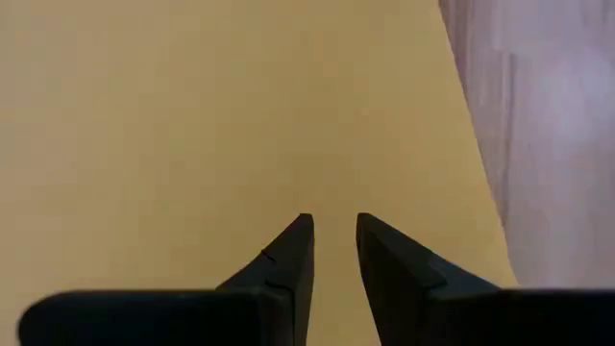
| depth reading for pixel <168, 164> | 0.145 m. |
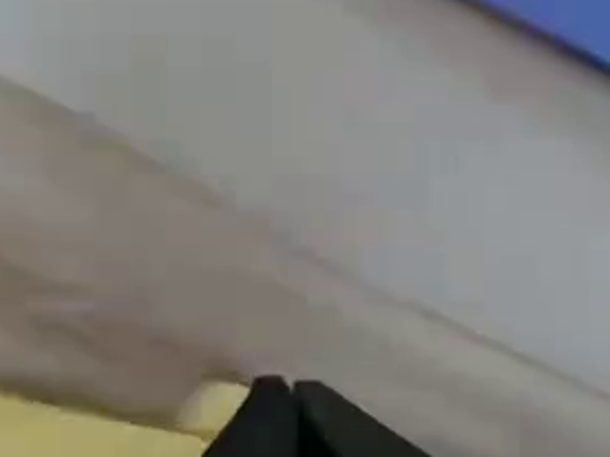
| depth reading for pixel <100, 405> | 0.129 m. |
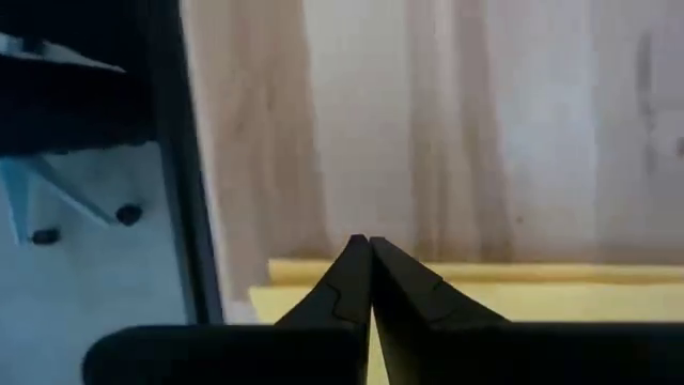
| depth reading for pixel <403, 29> | 0.119 m. |
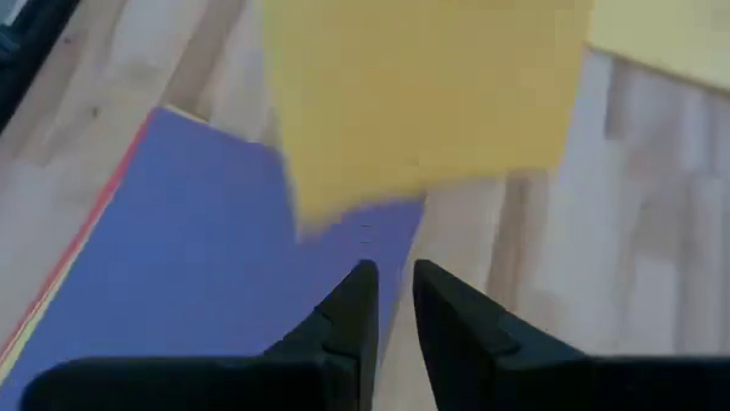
| depth reading for pixel <615, 336> | 0.339 m. |
